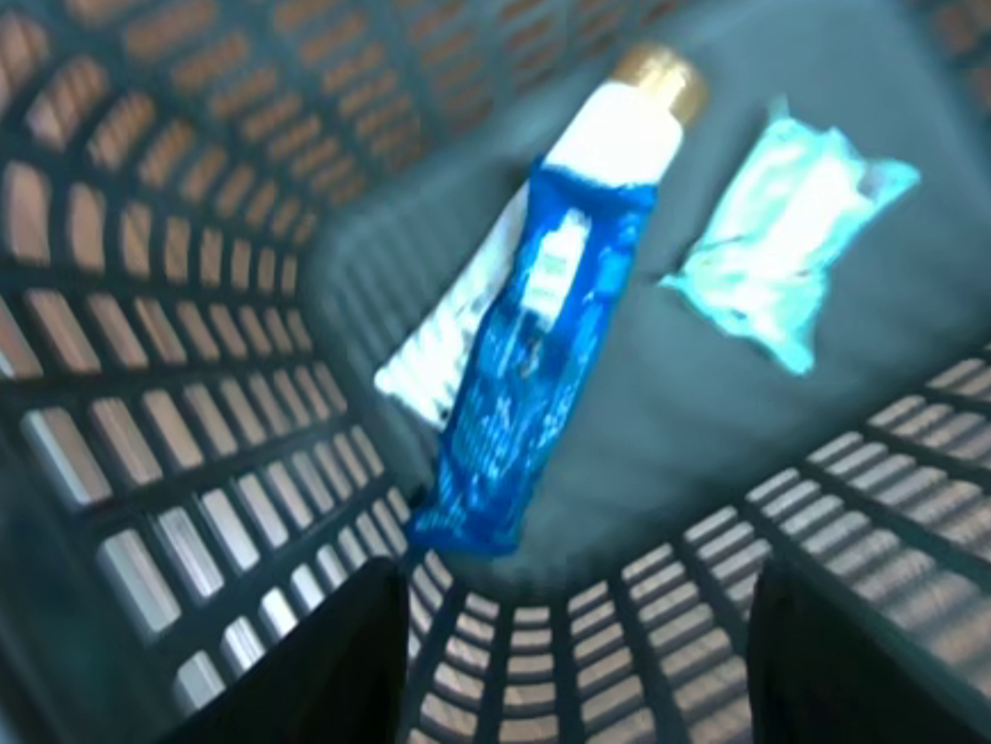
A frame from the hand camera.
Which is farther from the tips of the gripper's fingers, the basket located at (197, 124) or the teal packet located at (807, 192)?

teal packet

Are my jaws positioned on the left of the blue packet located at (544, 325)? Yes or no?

no

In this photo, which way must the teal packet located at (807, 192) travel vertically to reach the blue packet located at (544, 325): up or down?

down

